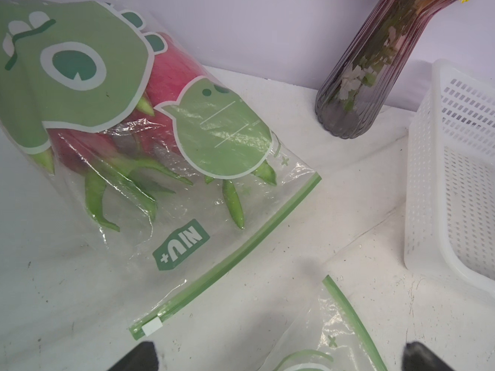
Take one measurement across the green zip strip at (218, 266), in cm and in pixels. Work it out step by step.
True size ~ 24.6 cm
Opposite edges: (133, 337), (316, 185)
Size in pixels = sqrt((316 - 133)**2 + (337 - 185)**2) = 238 px
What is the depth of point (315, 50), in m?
0.408
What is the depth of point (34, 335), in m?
0.220
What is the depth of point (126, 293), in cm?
25.2
